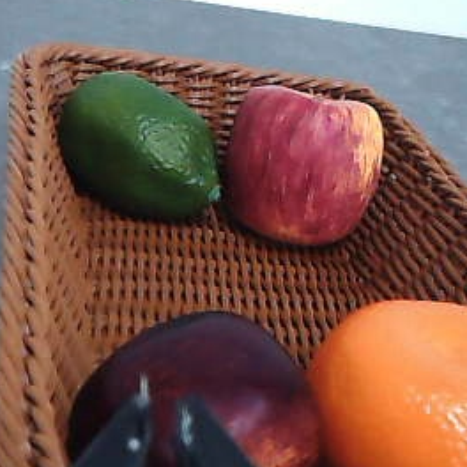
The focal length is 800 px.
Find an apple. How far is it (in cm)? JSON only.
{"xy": [305, 165], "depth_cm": 34.0}
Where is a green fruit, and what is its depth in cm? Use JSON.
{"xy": [138, 142], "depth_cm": 34.8}
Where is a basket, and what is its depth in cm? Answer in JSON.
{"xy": [32, 335], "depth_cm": 21.6}
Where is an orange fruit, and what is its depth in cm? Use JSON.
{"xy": [441, 414], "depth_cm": 21.8}
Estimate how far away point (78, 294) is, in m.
0.303
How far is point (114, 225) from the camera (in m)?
0.366
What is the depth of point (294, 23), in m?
0.734
